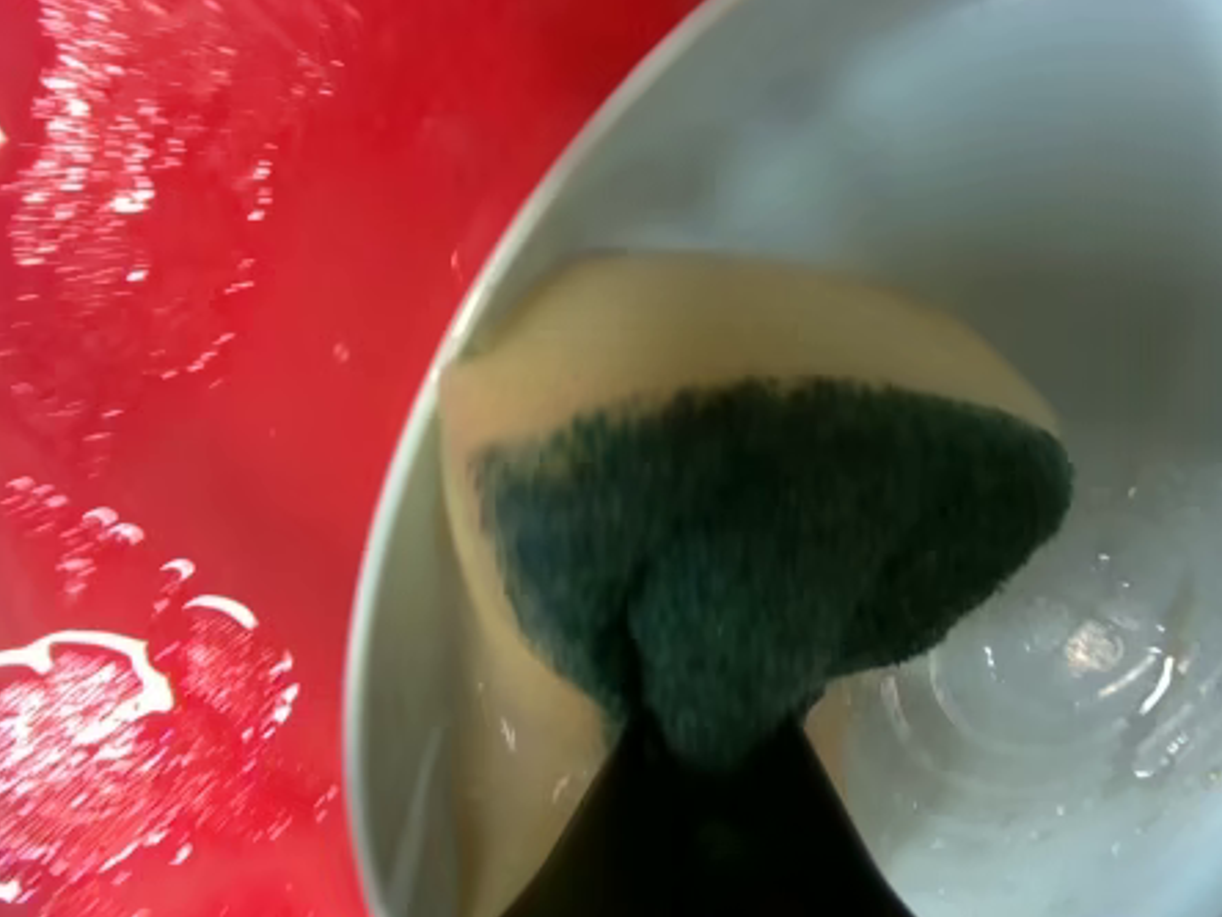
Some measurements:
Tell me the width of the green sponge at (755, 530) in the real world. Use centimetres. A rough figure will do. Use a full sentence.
The green sponge at (755, 530) is roughly 3 centimetres across.

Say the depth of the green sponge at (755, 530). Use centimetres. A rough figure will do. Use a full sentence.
The distance between the lens and the green sponge at (755, 530) is 9 centimetres.

